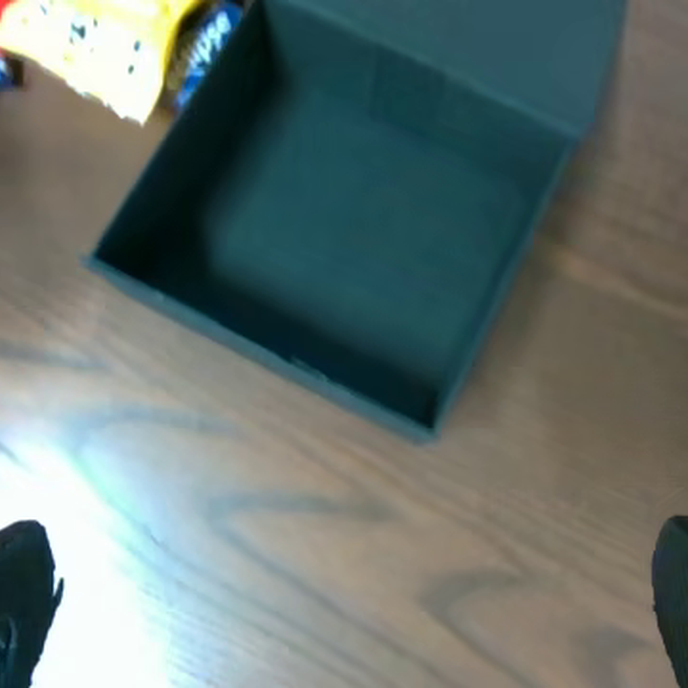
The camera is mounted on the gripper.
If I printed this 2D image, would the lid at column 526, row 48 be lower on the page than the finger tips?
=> no
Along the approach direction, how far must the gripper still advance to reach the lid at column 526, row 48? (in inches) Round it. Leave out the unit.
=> 13
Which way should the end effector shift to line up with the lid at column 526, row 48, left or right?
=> right
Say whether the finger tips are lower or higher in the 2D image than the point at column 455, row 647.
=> higher
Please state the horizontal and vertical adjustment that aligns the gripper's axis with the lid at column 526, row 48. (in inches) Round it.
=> right 4; up 3
